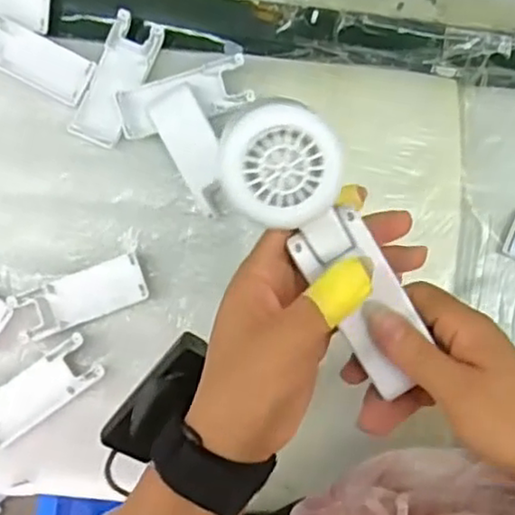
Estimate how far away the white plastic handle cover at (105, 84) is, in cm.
53.1
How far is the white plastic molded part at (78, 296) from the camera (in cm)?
52.6
